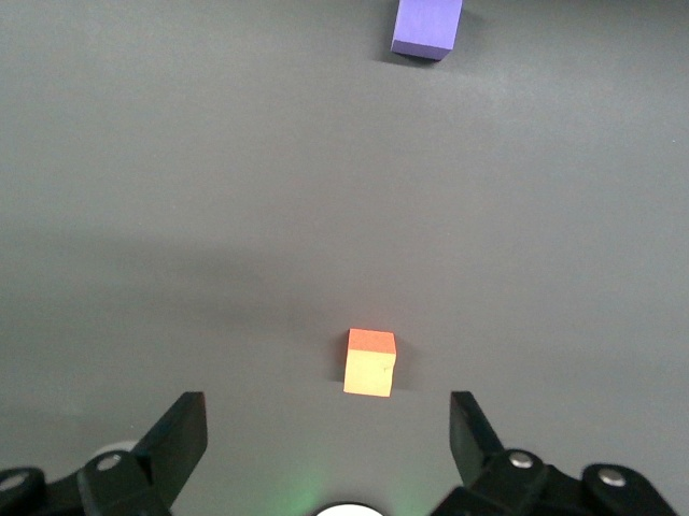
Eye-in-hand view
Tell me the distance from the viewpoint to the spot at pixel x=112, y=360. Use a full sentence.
In this image, the depth of the spot at pixel x=112, y=360 is roughly 0.602 m.
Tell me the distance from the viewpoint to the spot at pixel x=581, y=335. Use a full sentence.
In this image, the depth of the spot at pixel x=581, y=335 is roughly 0.567 m.
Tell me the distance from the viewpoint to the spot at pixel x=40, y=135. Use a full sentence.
In this image, the depth of the spot at pixel x=40, y=135 is roughly 0.521 m.
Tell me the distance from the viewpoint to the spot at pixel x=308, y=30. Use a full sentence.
In this image, the depth of the spot at pixel x=308, y=30 is roughly 0.478 m.
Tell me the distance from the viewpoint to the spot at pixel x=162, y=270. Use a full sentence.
In this image, the depth of the spot at pixel x=162, y=270 is roughly 0.563 m.
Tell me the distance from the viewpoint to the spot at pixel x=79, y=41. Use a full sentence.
In this image, the depth of the spot at pixel x=79, y=41 is roughly 0.490 m.
